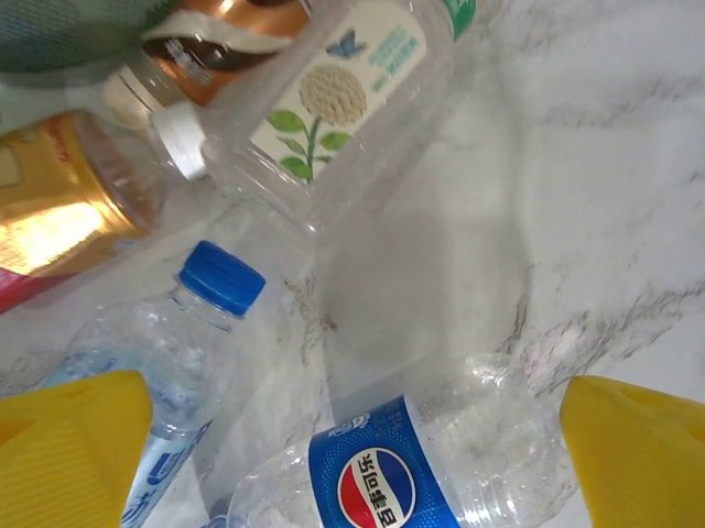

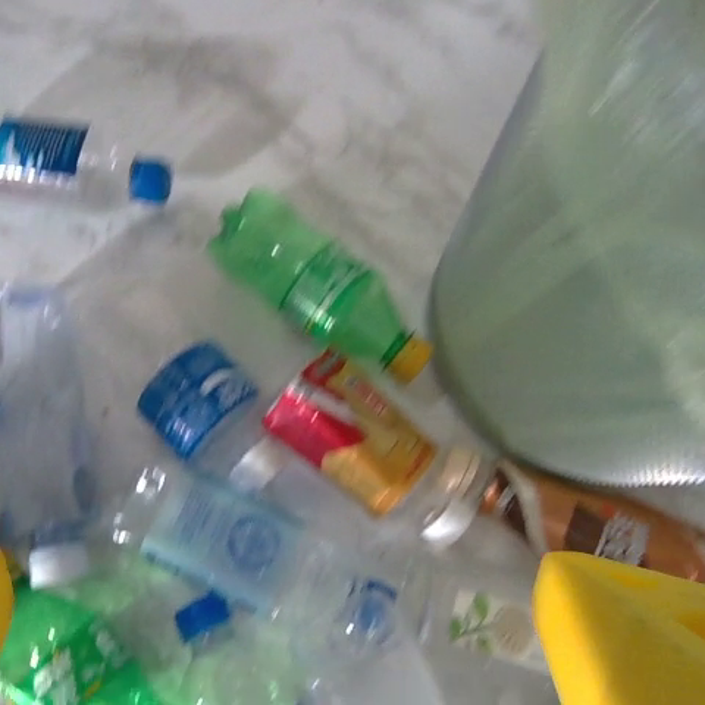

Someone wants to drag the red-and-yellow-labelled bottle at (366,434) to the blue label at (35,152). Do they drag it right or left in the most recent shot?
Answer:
left
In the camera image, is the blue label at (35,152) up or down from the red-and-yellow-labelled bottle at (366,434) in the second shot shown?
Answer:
up
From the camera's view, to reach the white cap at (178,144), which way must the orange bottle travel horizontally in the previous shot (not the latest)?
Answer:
right
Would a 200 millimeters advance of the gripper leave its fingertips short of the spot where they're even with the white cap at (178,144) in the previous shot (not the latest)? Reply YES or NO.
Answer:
NO
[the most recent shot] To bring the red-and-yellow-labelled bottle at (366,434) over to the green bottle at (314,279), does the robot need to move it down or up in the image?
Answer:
up
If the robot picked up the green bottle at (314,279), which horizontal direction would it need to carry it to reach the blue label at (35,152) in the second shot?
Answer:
left
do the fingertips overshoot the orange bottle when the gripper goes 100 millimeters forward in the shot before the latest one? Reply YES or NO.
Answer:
YES
